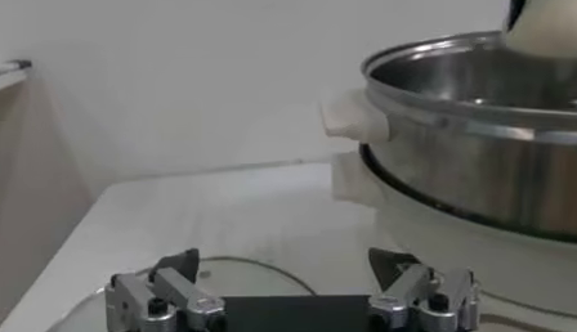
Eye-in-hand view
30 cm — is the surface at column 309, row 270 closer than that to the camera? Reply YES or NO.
NO.
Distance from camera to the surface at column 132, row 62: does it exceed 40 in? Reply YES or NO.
NO.
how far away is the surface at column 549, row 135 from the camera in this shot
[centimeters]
22 cm.
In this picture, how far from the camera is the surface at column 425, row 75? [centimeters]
43 cm.
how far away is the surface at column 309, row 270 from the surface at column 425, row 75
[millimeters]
237 mm.
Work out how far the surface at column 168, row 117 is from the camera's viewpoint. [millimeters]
680 mm.
